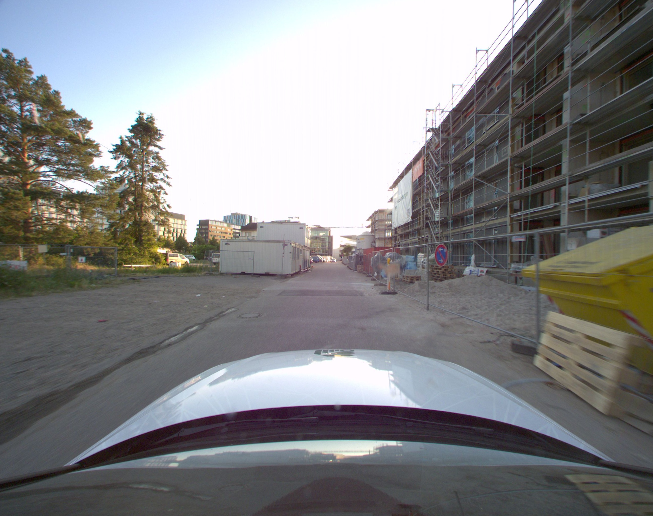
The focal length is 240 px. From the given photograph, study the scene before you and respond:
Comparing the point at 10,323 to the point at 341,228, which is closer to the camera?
the point at 10,323

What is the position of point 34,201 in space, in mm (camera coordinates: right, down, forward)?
(-21990, -4047, 18089)

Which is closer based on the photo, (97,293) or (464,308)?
(464,308)

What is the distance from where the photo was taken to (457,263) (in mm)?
19583

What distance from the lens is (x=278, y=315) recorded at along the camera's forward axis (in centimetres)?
656

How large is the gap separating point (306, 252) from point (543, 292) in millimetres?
28388

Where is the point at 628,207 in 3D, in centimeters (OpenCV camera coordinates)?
(1216, -196, 1000)

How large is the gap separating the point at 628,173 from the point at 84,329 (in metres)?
19.5

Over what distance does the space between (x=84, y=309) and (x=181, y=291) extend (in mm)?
3779

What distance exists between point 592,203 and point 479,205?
5606mm

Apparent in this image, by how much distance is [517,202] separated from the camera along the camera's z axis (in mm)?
13720

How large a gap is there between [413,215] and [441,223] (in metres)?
8.95

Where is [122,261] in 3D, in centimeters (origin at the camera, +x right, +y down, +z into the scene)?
(-2143, 50, 2504)

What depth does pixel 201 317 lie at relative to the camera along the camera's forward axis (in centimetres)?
624

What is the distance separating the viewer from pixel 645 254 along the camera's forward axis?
2.82m

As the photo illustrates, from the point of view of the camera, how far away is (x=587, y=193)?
941 centimetres

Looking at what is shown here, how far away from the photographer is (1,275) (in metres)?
8.58

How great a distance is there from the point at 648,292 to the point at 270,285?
44.6 feet

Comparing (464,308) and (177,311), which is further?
(464,308)

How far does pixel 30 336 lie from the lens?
175 inches

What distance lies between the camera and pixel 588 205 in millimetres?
10110

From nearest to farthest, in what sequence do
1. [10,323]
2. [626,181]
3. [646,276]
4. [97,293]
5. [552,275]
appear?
[646,276] < [552,275] < [10,323] < [97,293] < [626,181]

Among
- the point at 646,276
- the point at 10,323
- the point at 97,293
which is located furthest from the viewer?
the point at 97,293
